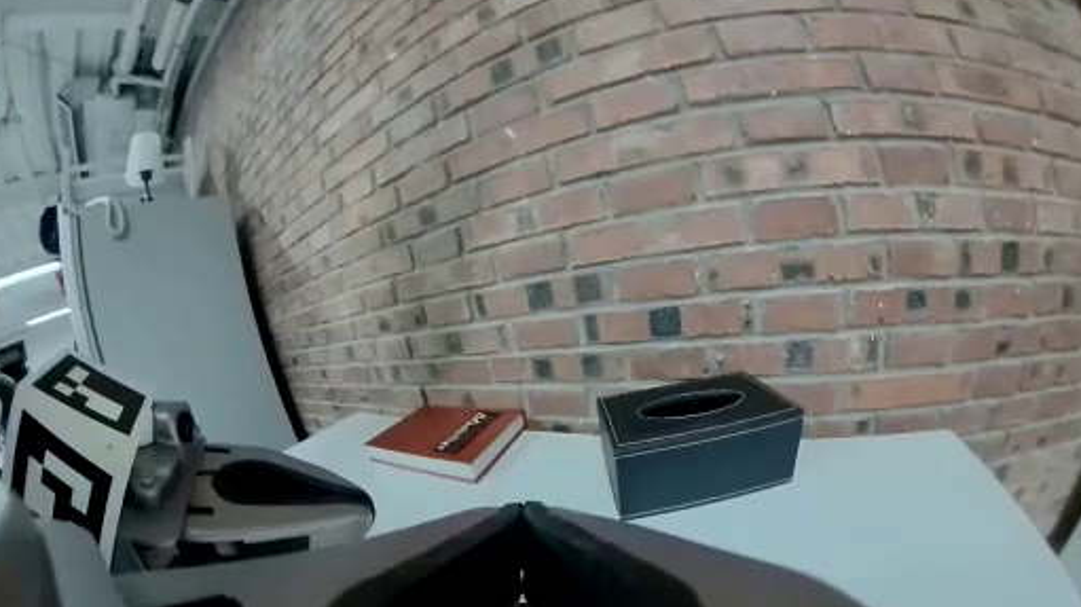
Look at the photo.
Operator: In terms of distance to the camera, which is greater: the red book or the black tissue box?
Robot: the red book
